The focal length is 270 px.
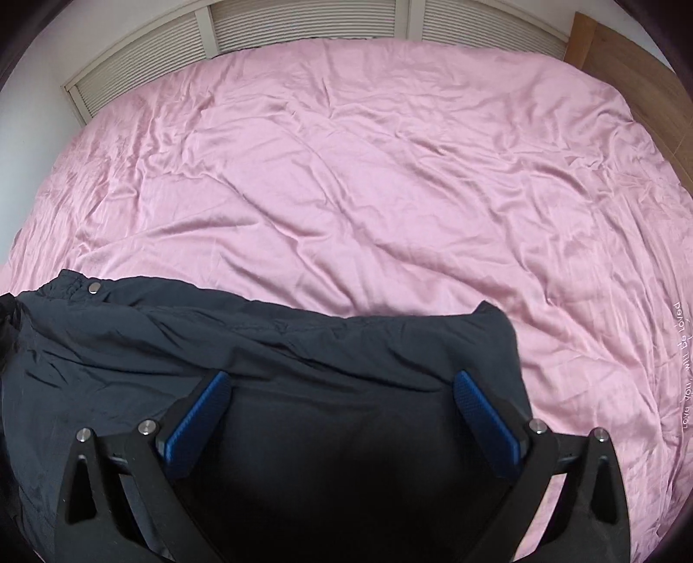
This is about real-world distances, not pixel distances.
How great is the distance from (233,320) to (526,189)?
344 millimetres

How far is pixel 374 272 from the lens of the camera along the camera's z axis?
21.2cm

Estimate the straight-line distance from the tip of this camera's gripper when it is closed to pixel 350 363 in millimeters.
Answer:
2

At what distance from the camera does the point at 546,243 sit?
0.739 ft

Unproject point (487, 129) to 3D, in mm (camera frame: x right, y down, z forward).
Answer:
(218, -246, 307)

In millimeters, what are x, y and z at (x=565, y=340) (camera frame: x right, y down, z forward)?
(207, 46, 181)

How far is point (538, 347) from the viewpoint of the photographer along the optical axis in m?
0.177

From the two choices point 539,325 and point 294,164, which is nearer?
point 539,325

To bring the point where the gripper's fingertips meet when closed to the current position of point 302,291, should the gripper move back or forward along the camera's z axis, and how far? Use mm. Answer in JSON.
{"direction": "forward", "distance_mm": 81}

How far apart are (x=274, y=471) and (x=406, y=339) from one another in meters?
0.094

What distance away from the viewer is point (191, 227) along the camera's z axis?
242 mm

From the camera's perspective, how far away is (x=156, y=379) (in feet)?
0.417

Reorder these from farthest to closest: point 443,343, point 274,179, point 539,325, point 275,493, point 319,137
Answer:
point 319,137 → point 274,179 → point 539,325 → point 443,343 → point 275,493

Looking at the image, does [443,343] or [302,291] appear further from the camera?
[302,291]

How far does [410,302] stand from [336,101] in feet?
1.098

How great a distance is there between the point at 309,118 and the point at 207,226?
21.1 centimetres

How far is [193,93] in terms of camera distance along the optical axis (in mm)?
405

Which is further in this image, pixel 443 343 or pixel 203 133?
pixel 203 133

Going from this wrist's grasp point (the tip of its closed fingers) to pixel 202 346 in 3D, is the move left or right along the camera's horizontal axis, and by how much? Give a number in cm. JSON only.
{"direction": "left", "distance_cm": 8.0}

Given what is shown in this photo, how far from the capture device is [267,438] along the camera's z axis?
0.107 m

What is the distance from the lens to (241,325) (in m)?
0.140

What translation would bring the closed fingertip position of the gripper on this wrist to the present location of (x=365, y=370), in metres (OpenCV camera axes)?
(0.010, 0.003, -0.001)

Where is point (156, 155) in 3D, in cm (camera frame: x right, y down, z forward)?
(-29.8, -21.6, 30.6)

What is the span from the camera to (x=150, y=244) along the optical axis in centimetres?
23.6

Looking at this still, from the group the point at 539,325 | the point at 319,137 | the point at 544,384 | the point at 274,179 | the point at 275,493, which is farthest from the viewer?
the point at 319,137

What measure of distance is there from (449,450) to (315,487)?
66 mm

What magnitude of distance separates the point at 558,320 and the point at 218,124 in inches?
20.10
